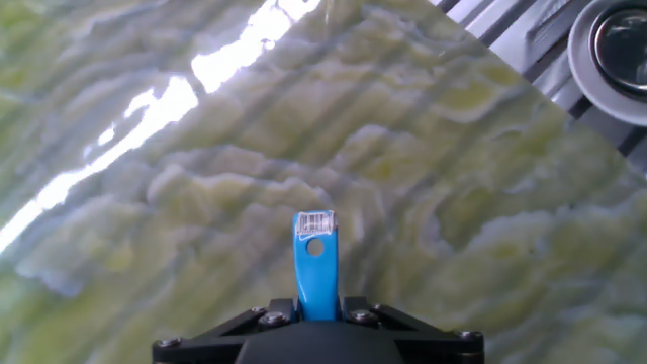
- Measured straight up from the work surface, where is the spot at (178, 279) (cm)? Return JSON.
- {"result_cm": 0.0}
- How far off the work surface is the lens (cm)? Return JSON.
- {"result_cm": 29.6}
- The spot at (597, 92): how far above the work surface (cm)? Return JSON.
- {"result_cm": 1.6}
